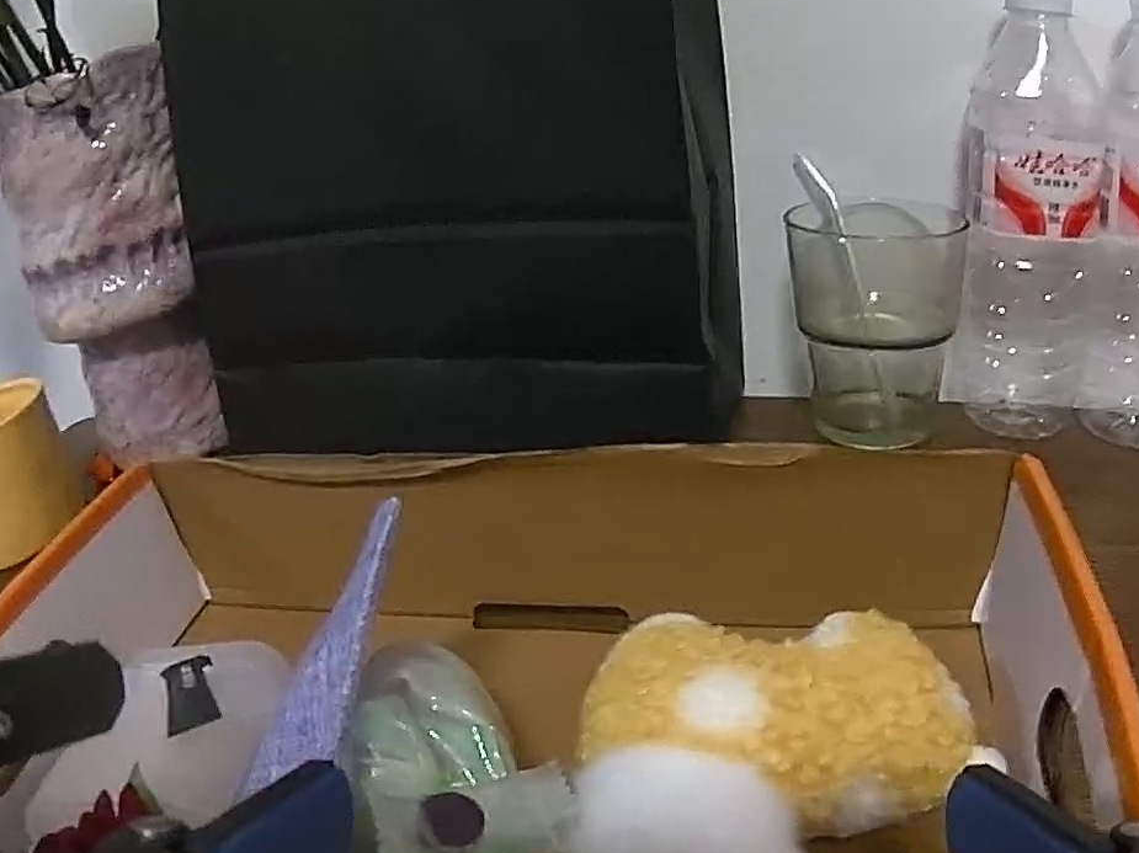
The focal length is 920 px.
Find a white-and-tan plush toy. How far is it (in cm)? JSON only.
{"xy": [851, 719], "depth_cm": 21.6}
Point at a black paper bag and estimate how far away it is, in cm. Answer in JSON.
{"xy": [441, 36], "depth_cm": 31.7}
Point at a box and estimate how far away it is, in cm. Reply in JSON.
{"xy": [523, 563], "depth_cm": 32.5}
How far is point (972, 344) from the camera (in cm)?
40.8
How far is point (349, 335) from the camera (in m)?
0.402
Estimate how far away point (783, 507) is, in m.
0.295
